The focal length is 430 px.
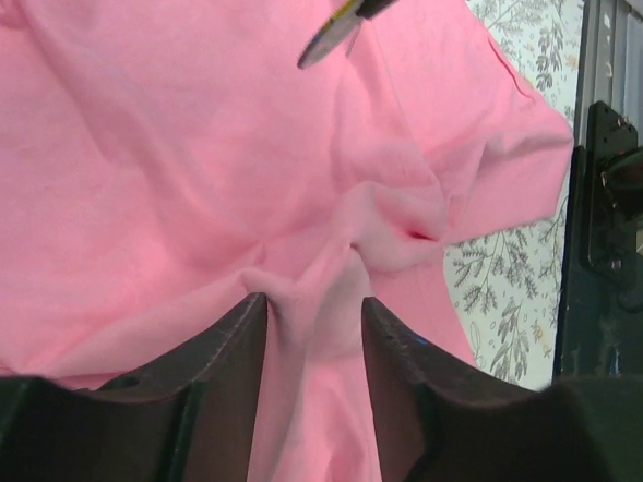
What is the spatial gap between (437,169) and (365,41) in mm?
115

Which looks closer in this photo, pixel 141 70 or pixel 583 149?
pixel 141 70

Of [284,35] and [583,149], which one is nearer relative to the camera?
[284,35]

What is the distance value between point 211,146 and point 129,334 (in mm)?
123

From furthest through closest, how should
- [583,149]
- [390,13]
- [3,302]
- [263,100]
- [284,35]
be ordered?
[583,149]
[390,13]
[284,35]
[263,100]
[3,302]

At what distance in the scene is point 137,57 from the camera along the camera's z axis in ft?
0.822

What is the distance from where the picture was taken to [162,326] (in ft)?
0.601

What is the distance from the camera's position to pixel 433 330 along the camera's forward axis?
29.1 centimetres

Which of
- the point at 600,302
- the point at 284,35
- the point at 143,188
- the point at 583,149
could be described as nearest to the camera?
the point at 143,188

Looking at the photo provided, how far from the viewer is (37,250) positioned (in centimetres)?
20.3

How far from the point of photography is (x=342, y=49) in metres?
0.322

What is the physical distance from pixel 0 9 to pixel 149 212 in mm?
127

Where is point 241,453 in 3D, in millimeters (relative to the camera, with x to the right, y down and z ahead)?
(-19, 49, 98)

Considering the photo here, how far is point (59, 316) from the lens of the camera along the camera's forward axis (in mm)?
197

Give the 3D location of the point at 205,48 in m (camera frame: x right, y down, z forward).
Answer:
(-0.073, -0.122, 0.272)

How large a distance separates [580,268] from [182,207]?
34.7cm

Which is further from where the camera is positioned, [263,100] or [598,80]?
[598,80]

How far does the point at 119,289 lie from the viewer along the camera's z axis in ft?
0.699

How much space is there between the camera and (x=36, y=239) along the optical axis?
204mm

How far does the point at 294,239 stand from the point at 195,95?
0.348 ft

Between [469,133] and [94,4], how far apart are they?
0.926ft

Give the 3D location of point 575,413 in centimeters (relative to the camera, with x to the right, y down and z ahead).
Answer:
(2.0, 1.4, 3.3)

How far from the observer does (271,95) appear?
284mm
